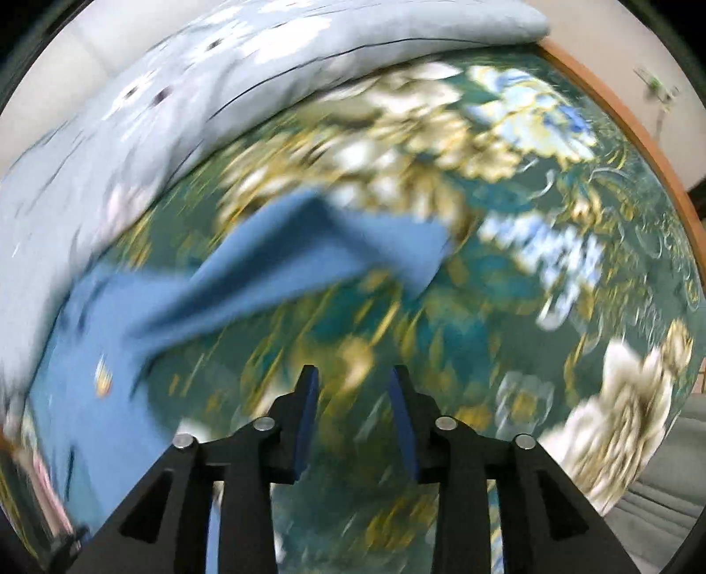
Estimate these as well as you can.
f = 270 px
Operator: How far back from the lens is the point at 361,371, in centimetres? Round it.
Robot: 19 centimetres.
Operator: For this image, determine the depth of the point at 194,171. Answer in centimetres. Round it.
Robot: 25 centimetres.
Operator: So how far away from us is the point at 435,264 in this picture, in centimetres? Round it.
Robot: 20 centimetres.
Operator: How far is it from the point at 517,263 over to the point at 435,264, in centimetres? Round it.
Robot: 8 centimetres.
